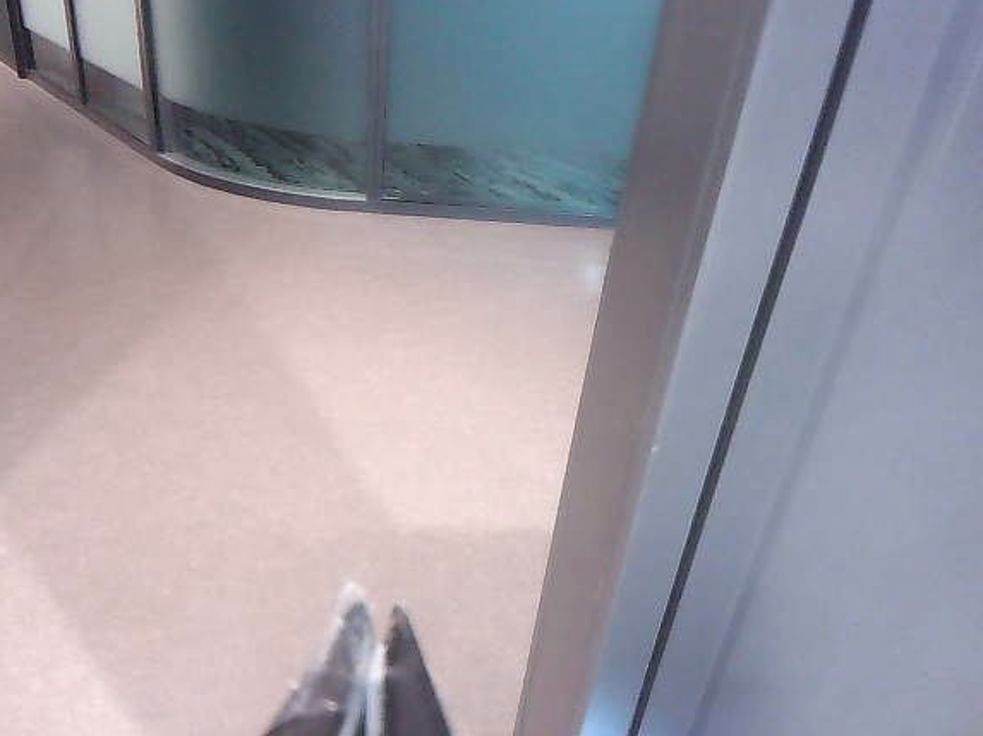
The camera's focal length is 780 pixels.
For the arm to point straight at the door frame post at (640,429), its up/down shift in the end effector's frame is 3.7in down.
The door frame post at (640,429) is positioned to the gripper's right.
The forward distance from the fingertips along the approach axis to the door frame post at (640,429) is 6.7in.
